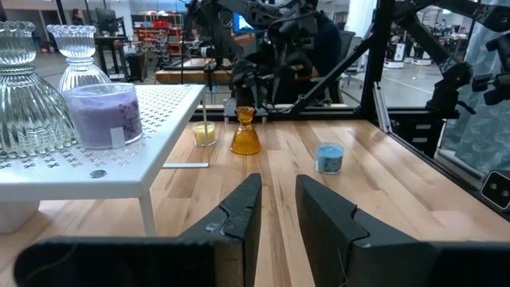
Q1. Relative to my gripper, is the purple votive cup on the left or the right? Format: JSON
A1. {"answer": "left"}

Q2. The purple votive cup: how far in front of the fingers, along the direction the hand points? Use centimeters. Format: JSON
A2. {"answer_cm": 9.2}

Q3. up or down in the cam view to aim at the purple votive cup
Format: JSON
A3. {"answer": "up"}

